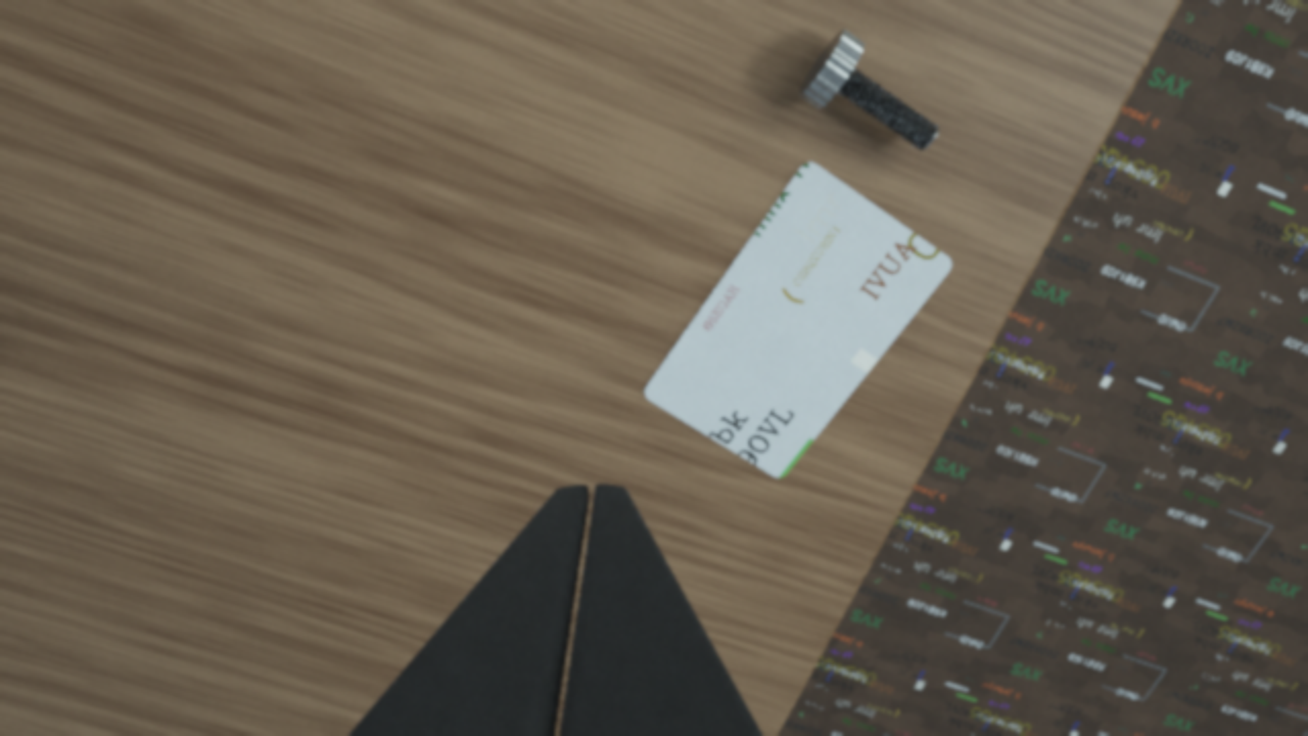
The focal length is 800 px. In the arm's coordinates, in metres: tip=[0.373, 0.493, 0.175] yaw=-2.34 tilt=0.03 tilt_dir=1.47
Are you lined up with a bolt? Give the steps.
Bolt: at (865, 93)
Where the gripper would land: (632, 279)
Offset right in the image ≈ 0.063 m
Offset up in the image ≈ 0.051 m
Image right, in the arm's axes = (cos(yaw), sin(yaw)) = (cos(-2.34), sin(-2.34)) = (-0.696, -0.718)
Image up, in the arm's axes = (-sin(yaw), cos(yaw)) = (0.718, -0.696)
Move = offset right · image right + offset up · image up = 0.063 · (-0.696, -0.718) + 0.051 · (0.718, -0.696) = (-0.007, -0.081) m
New position = tip + move = (0.373, 0.493) + (-0.007, -0.081) = (0.366, 0.412) m
Length of the move = √((-0.007)² + (-0.081)²) = 0.081 m
Lined up (within 0.02 m)? 0.081 ≥ 0.02, so no
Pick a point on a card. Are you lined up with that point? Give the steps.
Card: at (798, 322)
Where the gripper would land: (632, 279)
Offset right in the image ≈ 0.049 m
Offset up in the image ≈ -0.014 m
Image right, in the arm's axes = (cos(yaw), sin(yaw)) = (cos(-2.34), sin(-2.34)) = (-0.696, -0.718)
Image up, in the arm's axes = (-sin(yaw), cos(yaw)) = (0.718, -0.696)
Move = offset right · image right + offset up · image up = 0.049 · (-0.696, -0.718) + (-0.014) · (0.718, -0.696) = (-0.044, -0.025) m
New position = tip + move = (0.373, 0.493) + (-0.044, -0.025) = (0.329, 0.468) m
Length of the move = √((-0.044)² + (-0.025)²) = 0.051 m
Lined up (within 0.02 m)? 0.051 ≥ 0.02, so no
